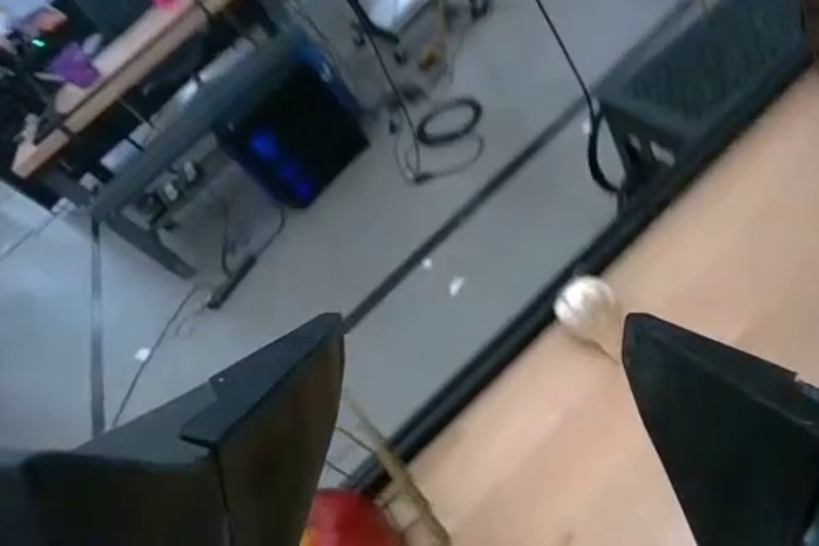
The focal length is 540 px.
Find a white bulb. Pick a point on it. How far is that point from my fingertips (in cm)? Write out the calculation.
Where the fingertips would meet: at (486, 347), depth: about 11.0 cm
White bulb: at (584, 306), depth: about 38.7 cm
Ahead = object depth - fingertip depth = 38.7 - 11.0 = 27.7 cm
Right of the fingertips: about 9.7 cm
Down from the fingertips: about 1.9 cm
Total distance = sqrt(ahead^2 + right^2 + down^2) = sqrt(27.7^2 + 9.7^2 + 1.9^2) = 29.4 cm
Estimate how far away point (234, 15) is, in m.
2.34
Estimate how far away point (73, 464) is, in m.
0.04
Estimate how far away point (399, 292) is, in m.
1.83
